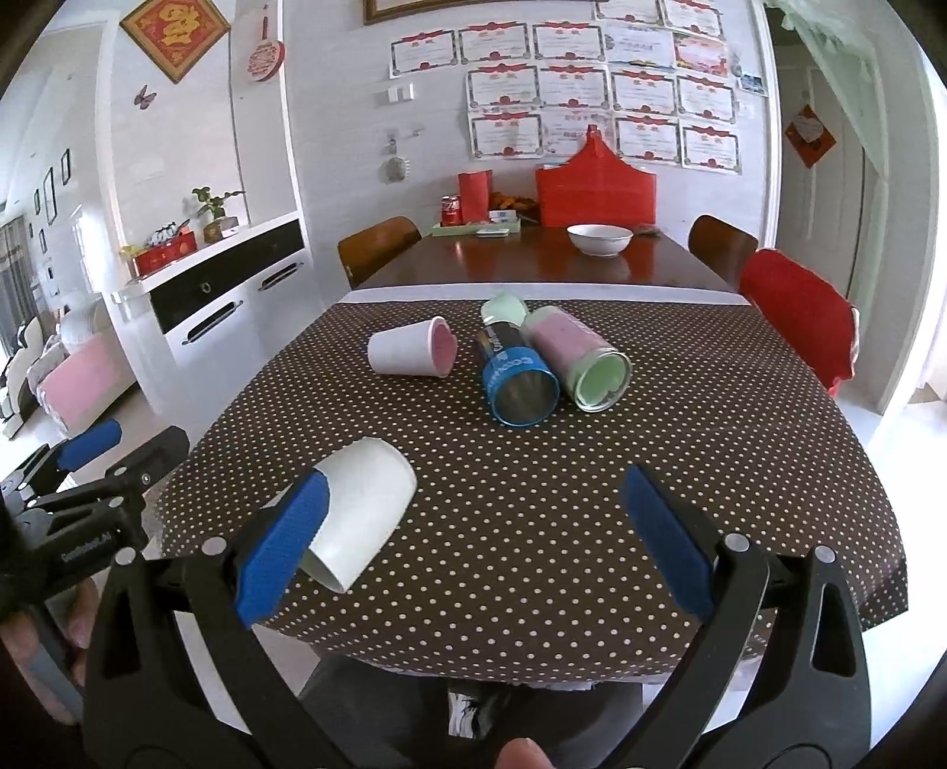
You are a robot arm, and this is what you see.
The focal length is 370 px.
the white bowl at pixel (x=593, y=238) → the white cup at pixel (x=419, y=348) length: 606 mm
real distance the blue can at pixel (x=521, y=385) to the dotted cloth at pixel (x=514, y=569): 170 mm
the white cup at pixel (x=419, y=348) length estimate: 112 mm
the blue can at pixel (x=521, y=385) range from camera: 343 mm
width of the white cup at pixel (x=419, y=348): 60 mm
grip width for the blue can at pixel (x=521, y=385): 63 mm
